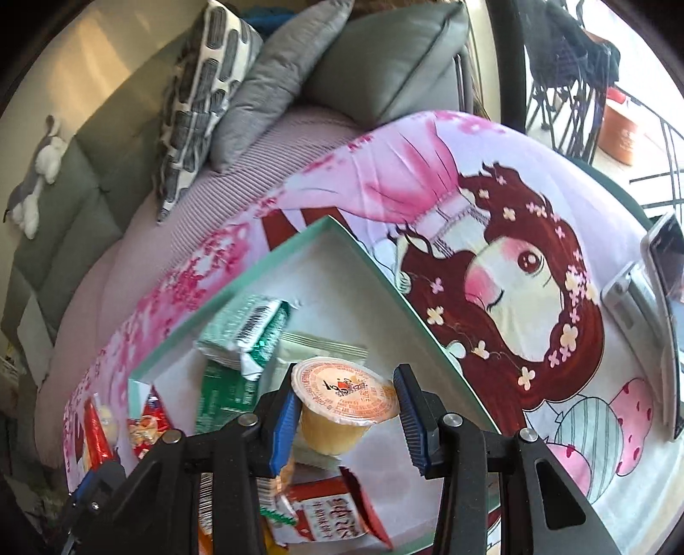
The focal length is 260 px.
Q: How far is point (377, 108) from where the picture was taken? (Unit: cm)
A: 31.2 centimetres or so.
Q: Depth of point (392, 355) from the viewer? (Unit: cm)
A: I'd estimate 17.0 centimetres.
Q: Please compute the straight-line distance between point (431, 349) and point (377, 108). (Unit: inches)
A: Best guess: 13.9 inches.
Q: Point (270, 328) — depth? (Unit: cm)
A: Close to 17.9 centimetres.
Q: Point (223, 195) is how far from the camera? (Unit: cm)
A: Roughly 35.7 centimetres from the viewpoint.
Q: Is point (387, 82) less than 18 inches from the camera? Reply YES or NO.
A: YES
